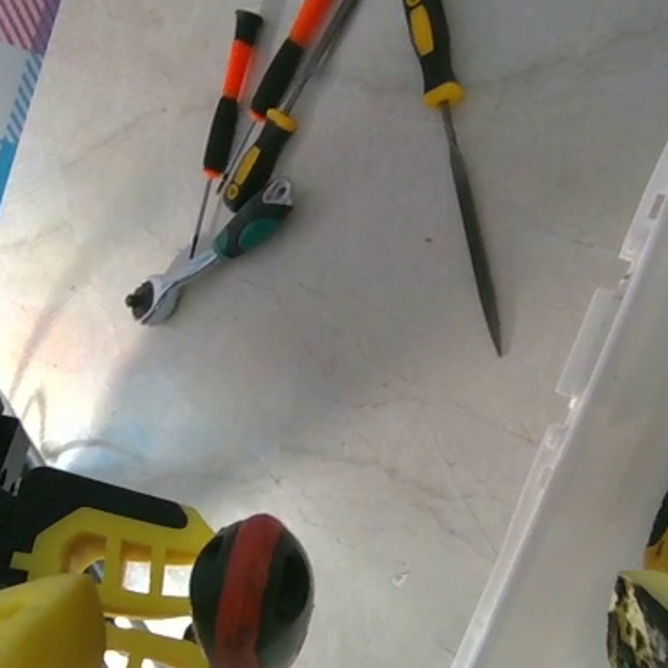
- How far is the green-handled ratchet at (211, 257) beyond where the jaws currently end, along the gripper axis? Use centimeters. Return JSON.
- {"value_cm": 31.8}
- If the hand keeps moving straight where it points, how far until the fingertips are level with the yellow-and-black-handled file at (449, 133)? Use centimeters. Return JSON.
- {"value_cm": 24.9}
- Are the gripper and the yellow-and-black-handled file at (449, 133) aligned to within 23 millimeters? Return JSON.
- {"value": false}
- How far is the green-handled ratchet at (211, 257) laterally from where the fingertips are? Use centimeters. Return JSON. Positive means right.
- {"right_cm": -8.0}
